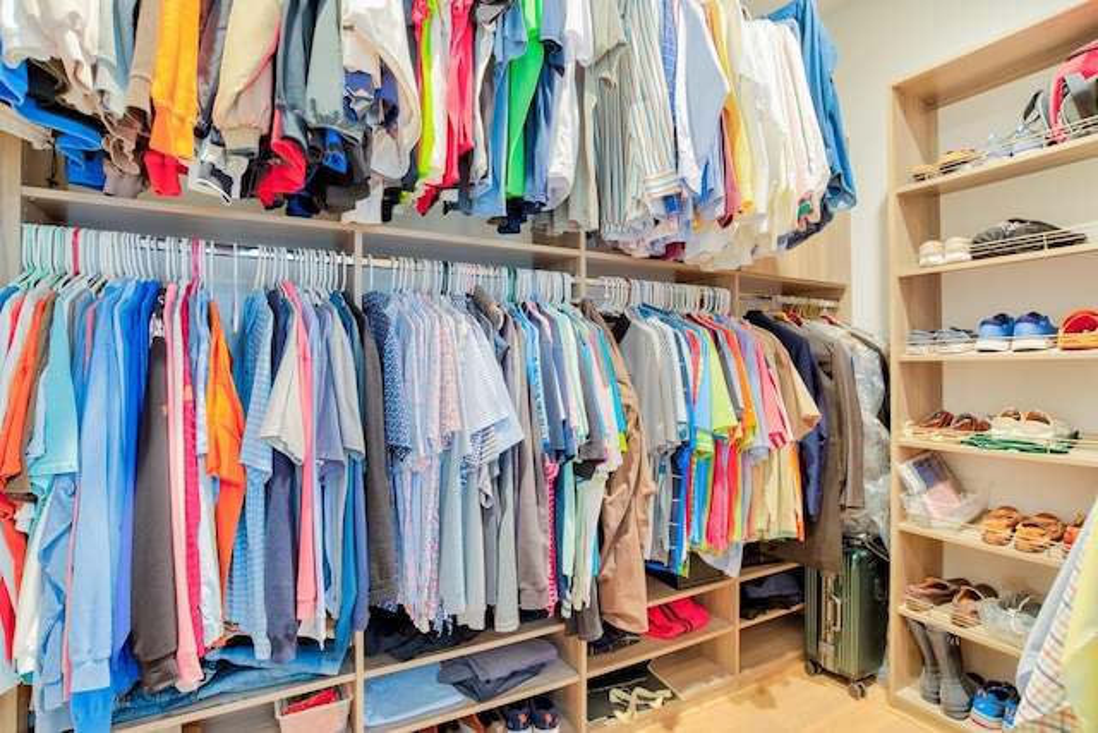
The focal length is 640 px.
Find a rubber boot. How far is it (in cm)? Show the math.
Position in the image: (951, 673)
Edges: (941, 629), (961, 720)
Apparent size = √((961 − 941)² + (720 − 629)²) = 93 px
Actual size ≈ 33.8 cm
Distance from the camera = focal length × actual size ÷ apparent size = 640 × 33.8 ÷ 93 = 232.6 cm
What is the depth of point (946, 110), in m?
2.605
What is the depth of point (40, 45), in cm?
125.7
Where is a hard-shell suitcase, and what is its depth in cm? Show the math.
Position in the image: (848, 615)
Edges: (851, 694), (858, 539)
Apparent size = √((858 − 851)² + (694 − 539)²) = 155 px
Actual size ≈ 62.2 cm
Distance from the camera = focal length × actual size ÷ apparent size = 640 × 62.2 ÷ 155 = 256.8 cm
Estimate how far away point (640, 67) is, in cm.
186.2
